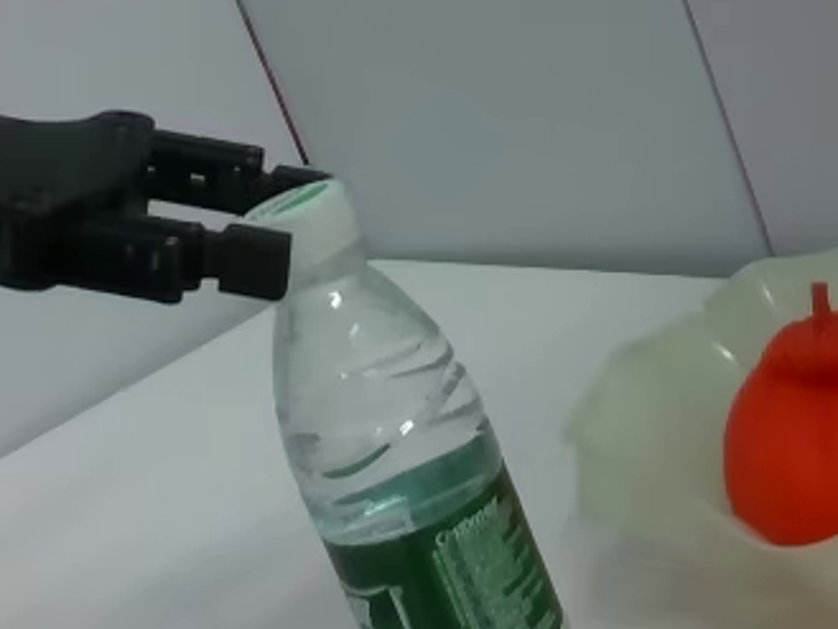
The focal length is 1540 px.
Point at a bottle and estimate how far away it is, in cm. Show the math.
Pixel: (424, 536)
Edge pixels: (308, 511), (496, 438)
Apparent size = √((496 − 308)² + (511 − 438)²) = 202 px
True size ≈ 5.8 cm
Distance from the camera = focal length × true size / apparent size = 1540 × 5.8 / 202 = 44.2 cm
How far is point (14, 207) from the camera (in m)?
0.413
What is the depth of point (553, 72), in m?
0.825
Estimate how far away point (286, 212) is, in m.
0.431
